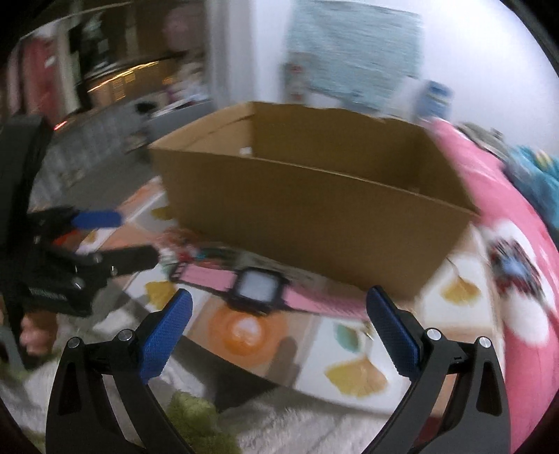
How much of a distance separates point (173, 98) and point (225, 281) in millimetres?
1861

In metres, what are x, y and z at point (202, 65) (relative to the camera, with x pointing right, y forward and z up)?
(-0.695, 1.490, 1.554)

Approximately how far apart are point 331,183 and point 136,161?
213.1 cm

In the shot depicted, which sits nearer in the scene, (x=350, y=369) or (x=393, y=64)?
(x=350, y=369)

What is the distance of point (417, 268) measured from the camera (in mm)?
145

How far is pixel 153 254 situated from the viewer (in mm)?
140

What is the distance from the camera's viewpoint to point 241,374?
5.41 inches

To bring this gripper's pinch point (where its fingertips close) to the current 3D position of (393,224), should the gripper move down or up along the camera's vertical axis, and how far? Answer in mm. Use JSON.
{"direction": "up", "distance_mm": 41}

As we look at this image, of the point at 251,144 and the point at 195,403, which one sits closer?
the point at 195,403

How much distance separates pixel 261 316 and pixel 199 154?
0.484 feet

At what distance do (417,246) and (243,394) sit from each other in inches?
6.69

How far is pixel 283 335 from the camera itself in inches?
6.27

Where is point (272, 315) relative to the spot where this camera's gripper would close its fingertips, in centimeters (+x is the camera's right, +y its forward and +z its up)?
(-0.5, 4.4, -3.5)

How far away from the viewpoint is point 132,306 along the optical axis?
0.574 feet

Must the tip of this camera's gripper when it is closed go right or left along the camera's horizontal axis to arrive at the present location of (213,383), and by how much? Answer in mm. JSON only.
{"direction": "left", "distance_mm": 50}

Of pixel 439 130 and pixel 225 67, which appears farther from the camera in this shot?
pixel 225 67

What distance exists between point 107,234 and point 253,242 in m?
0.23

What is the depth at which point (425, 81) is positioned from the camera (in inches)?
48.73

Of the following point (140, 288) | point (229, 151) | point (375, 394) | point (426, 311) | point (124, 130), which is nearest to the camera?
point (375, 394)

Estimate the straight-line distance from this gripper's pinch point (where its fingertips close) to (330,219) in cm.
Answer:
6.5

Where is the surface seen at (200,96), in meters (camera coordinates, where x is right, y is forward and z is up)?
(-0.629, 1.448, 1.111)

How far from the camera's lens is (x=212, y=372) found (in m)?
0.14

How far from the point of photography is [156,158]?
199 millimetres

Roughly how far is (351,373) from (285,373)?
5.1 centimetres

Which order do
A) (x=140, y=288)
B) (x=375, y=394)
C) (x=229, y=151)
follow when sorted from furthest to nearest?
(x=229, y=151), (x=140, y=288), (x=375, y=394)

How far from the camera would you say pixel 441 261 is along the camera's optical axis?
0.424 feet

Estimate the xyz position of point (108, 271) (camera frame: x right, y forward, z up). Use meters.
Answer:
(-0.104, 0.101, -0.025)
